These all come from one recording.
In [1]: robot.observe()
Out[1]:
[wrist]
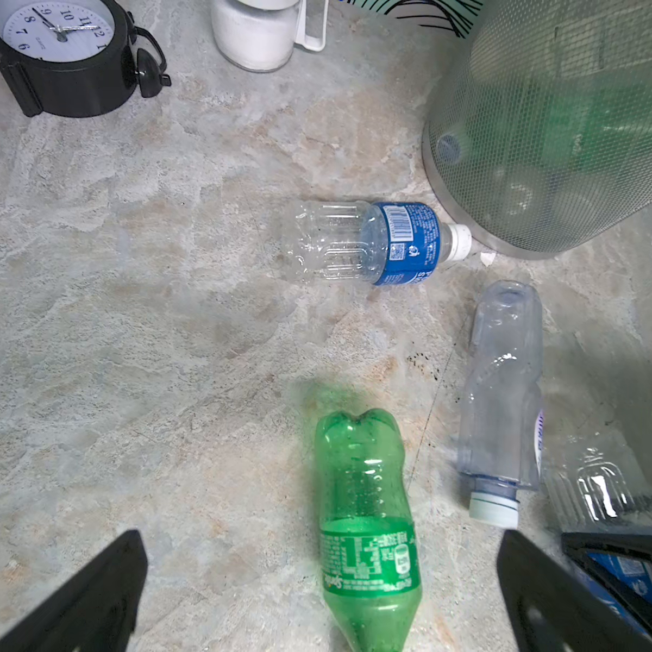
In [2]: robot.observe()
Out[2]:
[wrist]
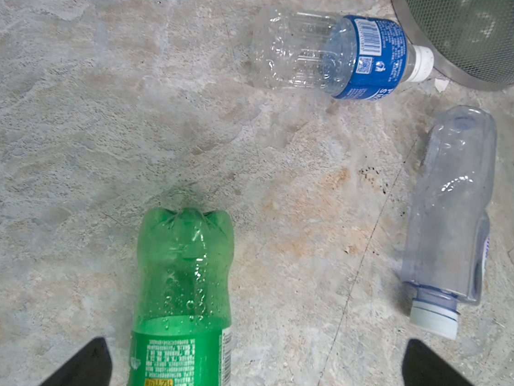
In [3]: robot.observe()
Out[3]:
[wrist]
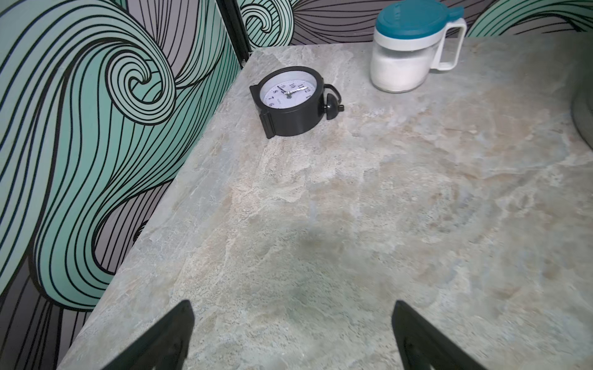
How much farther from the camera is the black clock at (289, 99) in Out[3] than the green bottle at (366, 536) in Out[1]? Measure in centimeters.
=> 9.6 cm.
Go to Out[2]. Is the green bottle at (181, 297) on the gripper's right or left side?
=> Left.
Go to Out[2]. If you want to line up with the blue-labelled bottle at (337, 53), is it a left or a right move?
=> Right.
